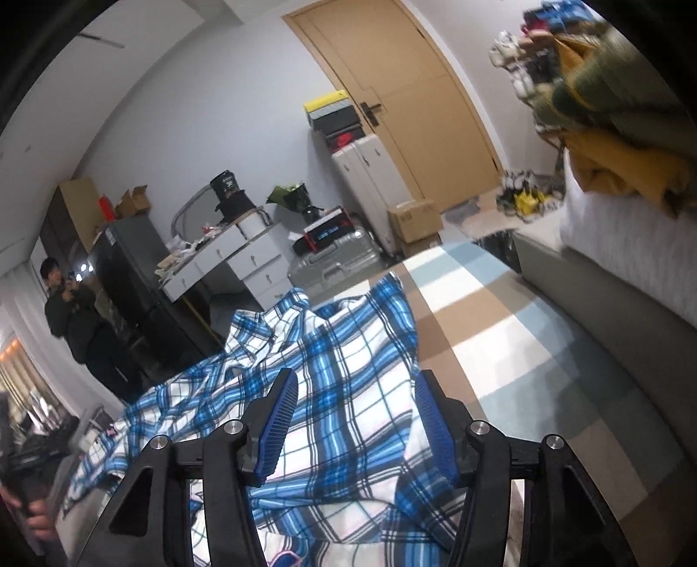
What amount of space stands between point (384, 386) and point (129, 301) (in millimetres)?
2189

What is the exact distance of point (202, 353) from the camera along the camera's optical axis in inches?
68.02

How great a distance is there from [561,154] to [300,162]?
5.144 ft

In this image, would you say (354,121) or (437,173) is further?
(437,173)

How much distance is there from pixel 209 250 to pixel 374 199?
998mm

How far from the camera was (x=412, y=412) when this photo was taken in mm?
165

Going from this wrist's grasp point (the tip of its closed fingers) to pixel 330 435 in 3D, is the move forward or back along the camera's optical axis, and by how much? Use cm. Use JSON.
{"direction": "forward", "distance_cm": 6.0}

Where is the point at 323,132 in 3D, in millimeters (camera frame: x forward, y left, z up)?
(1247, 184, 908)

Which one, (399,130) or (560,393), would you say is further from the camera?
(399,130)

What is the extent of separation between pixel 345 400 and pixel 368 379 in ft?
0.09

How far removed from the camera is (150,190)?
5.229 feet

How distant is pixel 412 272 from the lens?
349 millimetres

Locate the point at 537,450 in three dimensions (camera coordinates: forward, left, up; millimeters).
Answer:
(62, -58, -48)

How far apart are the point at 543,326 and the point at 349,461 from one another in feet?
0.57

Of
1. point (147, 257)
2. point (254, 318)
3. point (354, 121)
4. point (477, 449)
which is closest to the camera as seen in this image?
point (477, 449)

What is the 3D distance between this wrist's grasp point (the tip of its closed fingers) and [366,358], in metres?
0.12

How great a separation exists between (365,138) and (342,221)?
463 millimetres

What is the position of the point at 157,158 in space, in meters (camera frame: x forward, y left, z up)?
(1.489, 1.612, 1.145)

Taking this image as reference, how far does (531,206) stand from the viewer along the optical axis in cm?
98.6

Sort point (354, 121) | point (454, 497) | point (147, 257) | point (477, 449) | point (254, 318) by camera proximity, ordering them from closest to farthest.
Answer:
point (477, 449)
point (454, 497)
point (254, 318)
point (354, 121)
point (147, 257)

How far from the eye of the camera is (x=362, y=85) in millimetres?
1389

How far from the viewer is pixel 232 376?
1.154ft

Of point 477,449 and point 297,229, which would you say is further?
point 297,229

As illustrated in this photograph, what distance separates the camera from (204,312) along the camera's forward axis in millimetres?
1805

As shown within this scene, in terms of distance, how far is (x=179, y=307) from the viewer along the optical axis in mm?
1665

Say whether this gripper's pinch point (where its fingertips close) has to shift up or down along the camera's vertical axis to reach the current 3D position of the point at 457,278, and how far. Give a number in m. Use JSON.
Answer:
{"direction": "up", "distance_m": 0.061}

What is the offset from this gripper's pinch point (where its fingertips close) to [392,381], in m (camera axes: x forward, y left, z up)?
(0.068, -0.026, -0.025)
